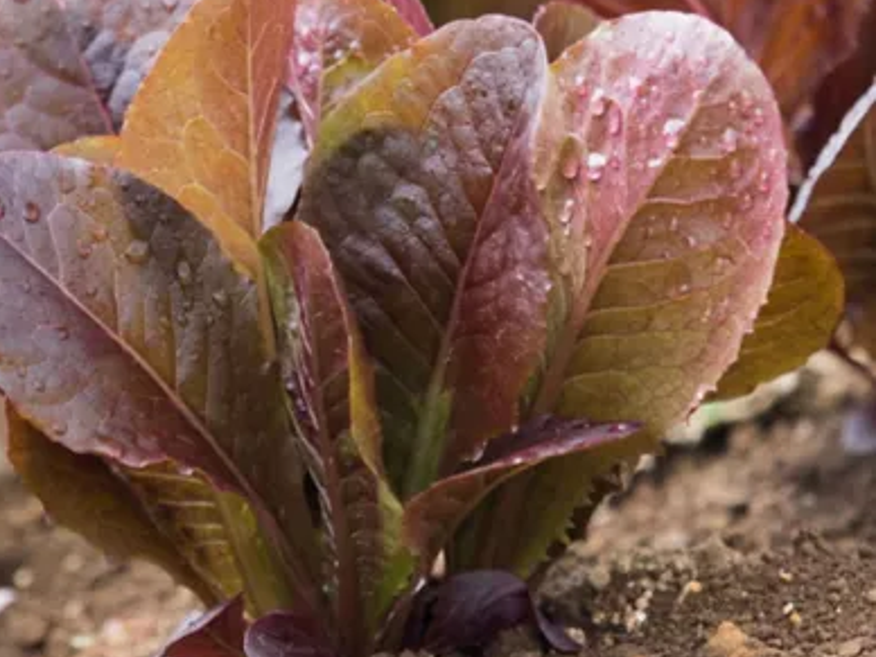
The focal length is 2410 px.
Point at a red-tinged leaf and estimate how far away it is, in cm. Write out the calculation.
Position in the image: (646, 244)
Endpoints: (529, 574), (701, 19)
Size in the image = √((701 - 529)² + (574 - 19)²) = 581 px
Real size ≈ 9.6 cm
Distance from the camera = focal length · real size / size in the image = 2410 · 9.6 / 581 = 39.8 cm
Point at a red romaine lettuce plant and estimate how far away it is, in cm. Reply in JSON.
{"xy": [337, 276], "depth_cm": 39.0}
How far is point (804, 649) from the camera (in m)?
0.403
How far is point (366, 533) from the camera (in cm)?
41.5
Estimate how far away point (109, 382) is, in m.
0.398
